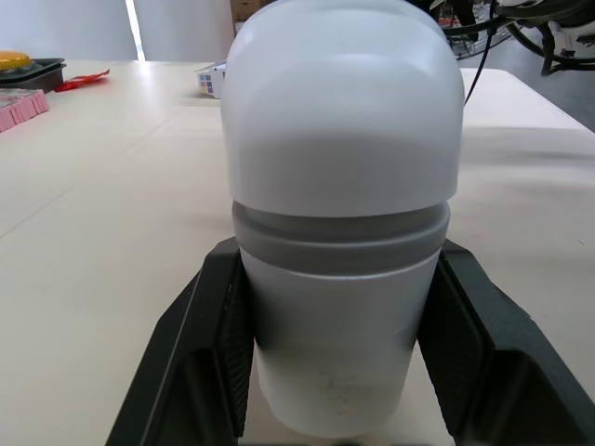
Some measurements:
**Question:** Compare the case near (340,185) with the spot at pixel (337,413): which one is closer to the camera?
**Answer:** case near (340,185)

**Question:** Where along the depth axis is the spot at pixel (403,365), counting from the camera in m?
**Answer:** 0.082

**Question:** From this vantage point, how far off is the spot at pixel (331,322) in m?
**Answer:** 0.068

**Question:** Estimate how far from the lens the spot at pixel (488,296) is. Answer in m.
**Answer:** 0.064

**Question:** camera to the spot at pixel (37,212) distance pls
Answer in m.
**Answer:** 0.256

**Question:** Is the spot at pixel (557,117) more in the foreground than the spot at pixel (2,227)? Yes or no?
**Answer:** no

**Question:** Compute the norm of the vector from the spot at pixel (488,296) to the case near (340,185). Answer in m.
**Answer:** 0.034

